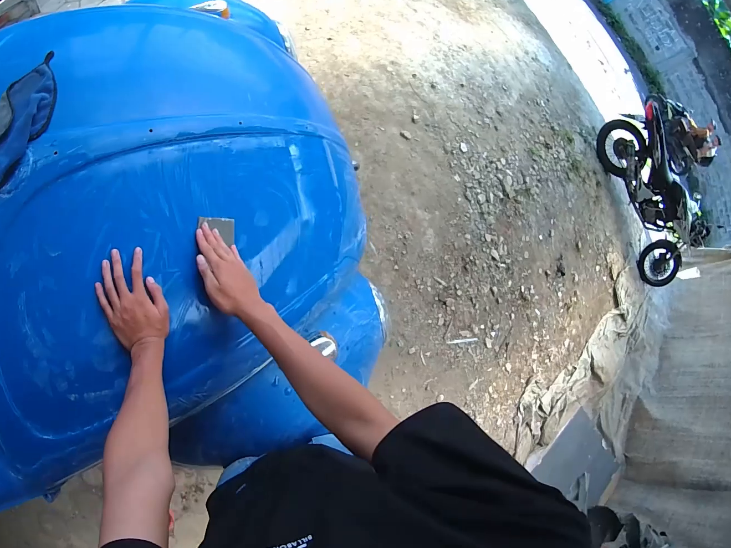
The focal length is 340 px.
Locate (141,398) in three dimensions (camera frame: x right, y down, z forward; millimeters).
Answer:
(-253, 147, 312)

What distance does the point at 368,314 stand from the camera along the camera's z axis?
0.90 meters

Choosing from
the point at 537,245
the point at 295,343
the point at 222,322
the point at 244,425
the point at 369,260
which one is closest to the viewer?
the point at 295,343

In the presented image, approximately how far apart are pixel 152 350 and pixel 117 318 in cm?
7.6

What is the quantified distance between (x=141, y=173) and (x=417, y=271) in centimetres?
142.9

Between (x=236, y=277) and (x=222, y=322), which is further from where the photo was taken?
(x=222, y=322)

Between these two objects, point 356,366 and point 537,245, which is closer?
point 356,366

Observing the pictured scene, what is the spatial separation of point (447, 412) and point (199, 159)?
1.823ft

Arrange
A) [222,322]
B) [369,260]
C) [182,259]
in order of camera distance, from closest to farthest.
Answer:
1. [182,259]
2. [222,322]
3. [369,260]

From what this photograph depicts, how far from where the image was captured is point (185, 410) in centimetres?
50.8

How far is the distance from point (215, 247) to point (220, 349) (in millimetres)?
179

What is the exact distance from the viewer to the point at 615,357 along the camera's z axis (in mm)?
2263

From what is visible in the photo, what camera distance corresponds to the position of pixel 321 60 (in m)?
1.57

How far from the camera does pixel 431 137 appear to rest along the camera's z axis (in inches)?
71.95

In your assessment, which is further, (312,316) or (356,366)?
(356,366)

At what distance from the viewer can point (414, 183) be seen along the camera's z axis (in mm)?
1758

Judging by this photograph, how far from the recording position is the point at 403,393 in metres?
1.62

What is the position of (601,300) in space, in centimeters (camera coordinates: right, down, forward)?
(204.0, 22.7, 240.5)

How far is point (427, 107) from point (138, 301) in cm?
189.6

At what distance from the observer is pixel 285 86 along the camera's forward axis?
2.672ft

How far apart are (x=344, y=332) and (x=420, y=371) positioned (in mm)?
973

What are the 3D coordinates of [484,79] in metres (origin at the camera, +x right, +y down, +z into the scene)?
(0.916, -1.396, 2.089)

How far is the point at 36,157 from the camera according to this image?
329mm
